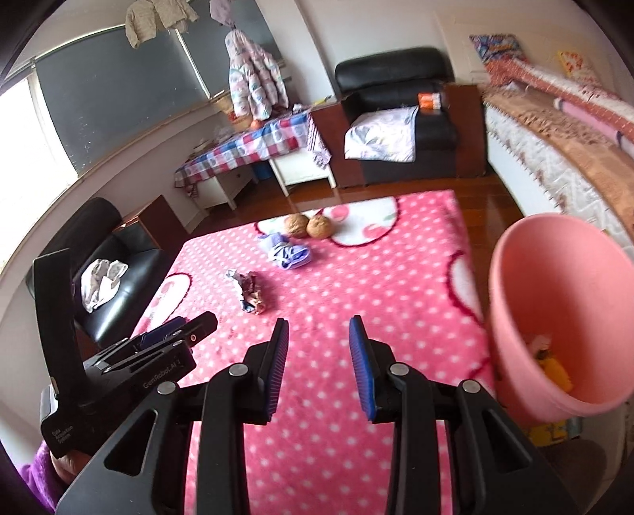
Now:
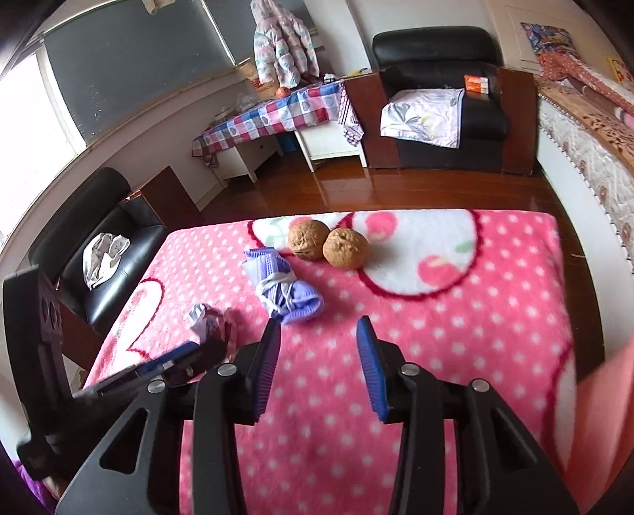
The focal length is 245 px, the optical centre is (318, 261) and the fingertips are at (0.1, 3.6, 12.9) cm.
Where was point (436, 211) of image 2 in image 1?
[373, 201]
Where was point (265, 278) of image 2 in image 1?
[275, 245]
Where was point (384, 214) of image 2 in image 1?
[342, 207]
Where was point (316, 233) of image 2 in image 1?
[302, 220]
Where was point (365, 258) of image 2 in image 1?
[332, 231]
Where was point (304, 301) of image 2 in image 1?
[299, 252]
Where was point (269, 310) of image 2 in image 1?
[279, 263]
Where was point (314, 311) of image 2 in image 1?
[305, 258]
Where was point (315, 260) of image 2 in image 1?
[303, 237]
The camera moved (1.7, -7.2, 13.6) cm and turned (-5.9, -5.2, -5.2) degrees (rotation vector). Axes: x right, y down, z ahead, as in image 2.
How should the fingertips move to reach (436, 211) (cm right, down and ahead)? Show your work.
Same point in image 1: (373, 201)
Lens distortion: large, but it mostly cancels out here
Corrected for the turn = (373, 201) rotated by (5.9, 5.2, 5.2) degrees = (406, 178)
Disparity in y = 178 − 211 = -33 px
Pixels from centre = 178 − 261 = -83 px
Depth = (focal length × move down − pixels from centre × move ahead) ÷ disparity = (245 × (-7.2) − (-83) × 13.6) ÷ (-33) = (-1764 − (-1128.8)) ÷ (-33) = -635.2 ÷ (-33) = 19.2 cm
Right of the camera ≈ 10.4 cm
Down from the camera ≈ -4.3 cm
Offset = (right, down, depth) − fingertips = (10.4, -4.3, 19.2) − (0.1, 3.6, 12.9) = (10.3, -7.9, 6.3) cm
Between the fingers? no
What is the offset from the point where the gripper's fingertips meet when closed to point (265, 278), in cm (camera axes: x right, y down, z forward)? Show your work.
Same point in image 1: (275, 245)
Lens distortion: small
Corrected for the turn = (275, 245) rotated by (5.9, 5.2, 5.2) degrees = (300, 217)
Disparity in y = 217 − 278 = -61 px
Pixels from centre = 217 − 261 = -44 px
Depth = (focal length × move down − pixels from centre × move ahead) ÷ disparity = (245 × (-7.2) − (-44) × 13.6) ÷ (-61) = (-1764 − (-598.4)) ÷ (-61) = -1165.6 ÷ (-61) = 19.1 cm
Right of the camera = (x − centre x) × depth ÷ focal length = (265 − 318) × 19.1 ÷ 245 = -4.1 cm
Down from the camera = (y − centre y) × depth ÷ focal length = (278 − 261) × 19.1 ÷ 245 = 1.3 cm
Offset = (right, down, depth) − fingertips = (-4.1, 1.3, 19.1) − (0.1, 3.6, 12.9) = (-4.2, -2.3, 6.2) cm
Between the fingers? no
